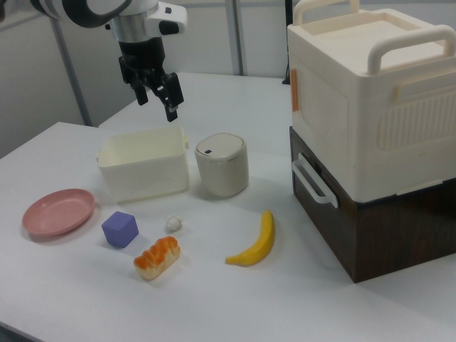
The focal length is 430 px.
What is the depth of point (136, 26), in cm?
70.3
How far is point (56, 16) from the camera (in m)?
0.643
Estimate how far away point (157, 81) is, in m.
0.787
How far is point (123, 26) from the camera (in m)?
0.704
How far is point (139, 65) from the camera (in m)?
0.758
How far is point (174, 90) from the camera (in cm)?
78.0
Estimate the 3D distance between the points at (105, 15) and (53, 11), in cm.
7.7
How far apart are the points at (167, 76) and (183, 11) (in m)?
0.113
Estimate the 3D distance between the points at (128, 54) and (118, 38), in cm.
3.3
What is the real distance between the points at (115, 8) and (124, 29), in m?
0.074
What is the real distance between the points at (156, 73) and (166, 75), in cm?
2.0
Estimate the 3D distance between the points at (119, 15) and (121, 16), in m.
0.004
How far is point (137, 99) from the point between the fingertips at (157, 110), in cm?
4.9
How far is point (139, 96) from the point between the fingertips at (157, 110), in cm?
4.9
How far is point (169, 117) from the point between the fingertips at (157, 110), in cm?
5.1
